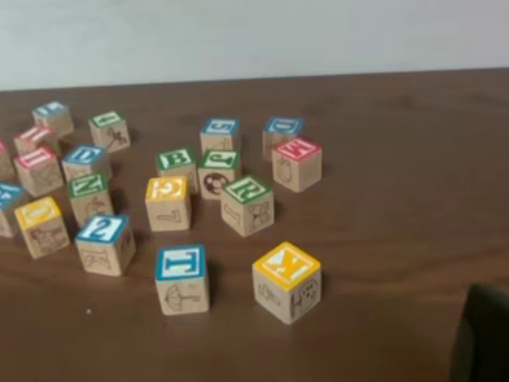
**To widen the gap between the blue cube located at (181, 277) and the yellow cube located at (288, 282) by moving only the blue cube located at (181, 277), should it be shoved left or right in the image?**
left

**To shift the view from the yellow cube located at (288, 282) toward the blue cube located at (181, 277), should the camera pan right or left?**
left

